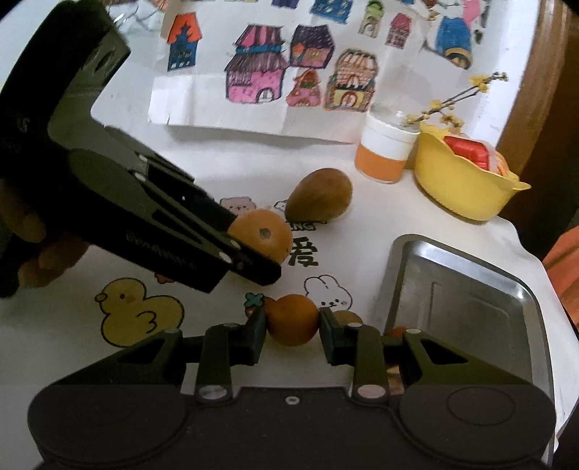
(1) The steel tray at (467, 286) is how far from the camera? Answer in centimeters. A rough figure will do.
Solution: 25 cm
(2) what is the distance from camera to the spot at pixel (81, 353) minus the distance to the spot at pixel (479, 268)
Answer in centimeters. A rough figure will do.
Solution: -13 cm
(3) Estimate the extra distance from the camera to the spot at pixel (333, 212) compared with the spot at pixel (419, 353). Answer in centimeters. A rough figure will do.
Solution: 19 cm
